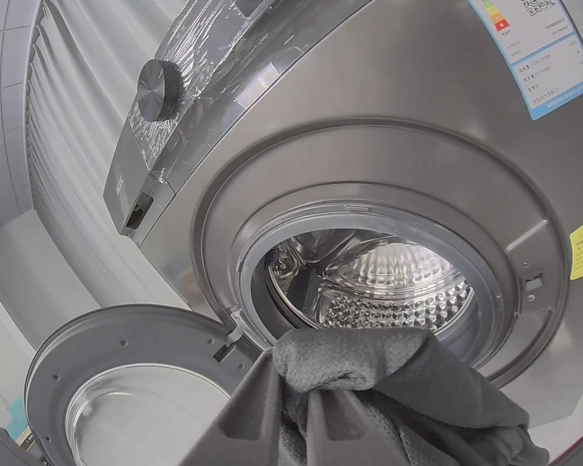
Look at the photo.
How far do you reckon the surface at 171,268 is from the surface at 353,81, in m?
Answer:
Around 0.367 m.
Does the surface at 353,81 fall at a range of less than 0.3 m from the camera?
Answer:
Yes.
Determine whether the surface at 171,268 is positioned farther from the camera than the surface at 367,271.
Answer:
No.
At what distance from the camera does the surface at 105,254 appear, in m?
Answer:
Around 1.752 m.
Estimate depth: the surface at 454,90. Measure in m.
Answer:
Around 0.112 m.
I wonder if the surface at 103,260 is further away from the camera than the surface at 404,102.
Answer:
Yes.
